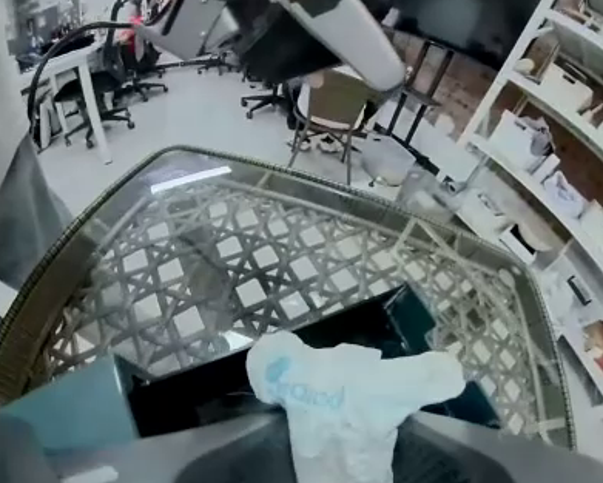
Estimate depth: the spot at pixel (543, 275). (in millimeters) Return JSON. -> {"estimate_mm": 843}
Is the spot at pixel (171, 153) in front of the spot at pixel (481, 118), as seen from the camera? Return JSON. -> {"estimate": true}
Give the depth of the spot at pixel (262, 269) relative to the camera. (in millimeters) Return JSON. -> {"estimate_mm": 235}
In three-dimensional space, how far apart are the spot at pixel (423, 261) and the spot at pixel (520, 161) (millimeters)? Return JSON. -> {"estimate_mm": 1221}
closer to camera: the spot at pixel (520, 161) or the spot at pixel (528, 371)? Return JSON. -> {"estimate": "spot at pixel (528, 371)"}
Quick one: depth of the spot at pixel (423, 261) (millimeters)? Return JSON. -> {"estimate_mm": 271}
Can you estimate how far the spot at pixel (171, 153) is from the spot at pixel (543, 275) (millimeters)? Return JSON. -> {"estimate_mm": 1601}
